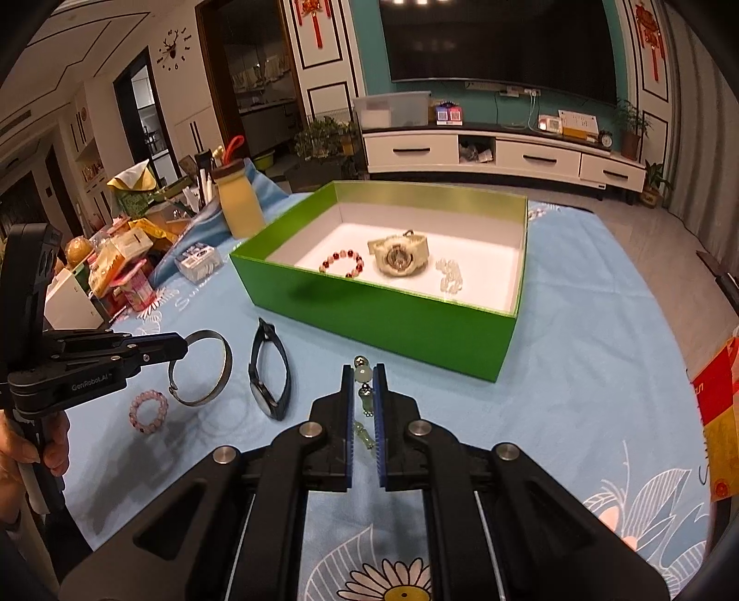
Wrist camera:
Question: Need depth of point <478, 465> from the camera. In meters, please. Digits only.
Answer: 0.063

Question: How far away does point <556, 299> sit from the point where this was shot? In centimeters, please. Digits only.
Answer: 25.1

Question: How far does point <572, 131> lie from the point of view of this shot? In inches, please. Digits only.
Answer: 51.3

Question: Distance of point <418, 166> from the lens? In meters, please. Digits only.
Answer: 1.664

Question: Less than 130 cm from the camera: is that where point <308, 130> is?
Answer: No.

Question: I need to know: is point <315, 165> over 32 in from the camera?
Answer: Yes.

